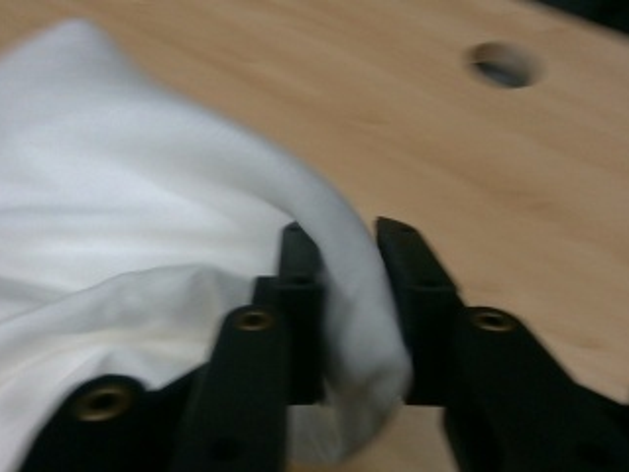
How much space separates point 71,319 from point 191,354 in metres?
0.053

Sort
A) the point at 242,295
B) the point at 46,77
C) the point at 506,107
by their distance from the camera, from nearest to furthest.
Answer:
the point at 242,295 < the point at 46,77 < the point at 506,107

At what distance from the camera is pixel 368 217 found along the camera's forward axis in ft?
0.751

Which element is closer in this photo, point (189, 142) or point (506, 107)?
point (189, 142)

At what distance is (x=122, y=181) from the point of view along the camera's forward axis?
0.169 metres

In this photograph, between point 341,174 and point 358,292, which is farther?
point 341,174

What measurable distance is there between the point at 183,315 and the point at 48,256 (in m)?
0.070

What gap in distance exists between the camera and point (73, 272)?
0.169 meters

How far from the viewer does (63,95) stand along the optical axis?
189 mm

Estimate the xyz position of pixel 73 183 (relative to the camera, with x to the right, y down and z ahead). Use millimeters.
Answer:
(-99, -22, 173)

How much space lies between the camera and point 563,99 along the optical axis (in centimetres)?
28.7

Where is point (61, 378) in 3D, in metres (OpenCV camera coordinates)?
(-0.093, 0.053, 0.154)

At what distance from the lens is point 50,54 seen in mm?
205

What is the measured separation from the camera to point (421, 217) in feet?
0.758

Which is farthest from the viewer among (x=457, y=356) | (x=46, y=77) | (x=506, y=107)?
(x=506, y=107)

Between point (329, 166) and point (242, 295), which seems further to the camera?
point (329, 166)

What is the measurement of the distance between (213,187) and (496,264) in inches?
5.76

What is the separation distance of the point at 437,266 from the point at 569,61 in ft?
0.998

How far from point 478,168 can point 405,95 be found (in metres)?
0.069

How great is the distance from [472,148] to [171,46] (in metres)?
0.210

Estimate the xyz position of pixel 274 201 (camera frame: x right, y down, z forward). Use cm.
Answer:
(-1.4, -1.2, 14.4)

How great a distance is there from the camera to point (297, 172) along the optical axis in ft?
0.435

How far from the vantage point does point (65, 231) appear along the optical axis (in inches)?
6.70
